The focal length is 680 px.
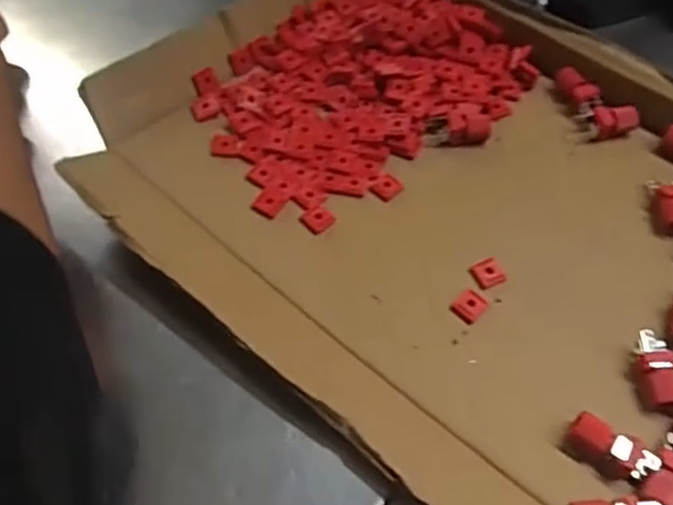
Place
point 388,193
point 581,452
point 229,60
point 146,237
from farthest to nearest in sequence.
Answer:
point 229,60 > point 388,193 > point 146,237 > point 581,452

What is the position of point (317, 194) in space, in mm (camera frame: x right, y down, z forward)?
(-10, -29, 347)

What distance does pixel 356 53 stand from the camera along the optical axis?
1.321 feet

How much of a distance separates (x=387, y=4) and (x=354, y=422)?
0.876 feet

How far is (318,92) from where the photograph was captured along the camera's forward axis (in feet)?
1.271

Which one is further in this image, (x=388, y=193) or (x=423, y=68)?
(x=423, y=68)

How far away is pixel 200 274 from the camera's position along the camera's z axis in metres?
0.306

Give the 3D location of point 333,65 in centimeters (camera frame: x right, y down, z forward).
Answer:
(-0.2, -10.9, 39.8)

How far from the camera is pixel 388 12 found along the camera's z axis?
0.415 meters

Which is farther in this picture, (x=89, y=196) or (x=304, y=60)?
(x=304, y=60)

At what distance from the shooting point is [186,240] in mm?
320

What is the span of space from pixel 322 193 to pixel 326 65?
9.2 centimetres

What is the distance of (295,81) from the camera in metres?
0.389

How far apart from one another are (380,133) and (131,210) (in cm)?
13.6

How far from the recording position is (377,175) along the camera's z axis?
36.1 centimetres

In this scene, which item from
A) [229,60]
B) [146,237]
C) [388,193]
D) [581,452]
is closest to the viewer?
[581,452]

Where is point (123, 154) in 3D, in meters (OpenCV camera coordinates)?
(-0.107, -0.049, 0.343)

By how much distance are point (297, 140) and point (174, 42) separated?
0.086 metres

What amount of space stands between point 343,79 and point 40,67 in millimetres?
190

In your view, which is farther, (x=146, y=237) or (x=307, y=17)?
(x=307, y=17)

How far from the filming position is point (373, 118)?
37.7 centimetres

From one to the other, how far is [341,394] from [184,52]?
20.9 centimetres

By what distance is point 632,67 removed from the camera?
0.378m
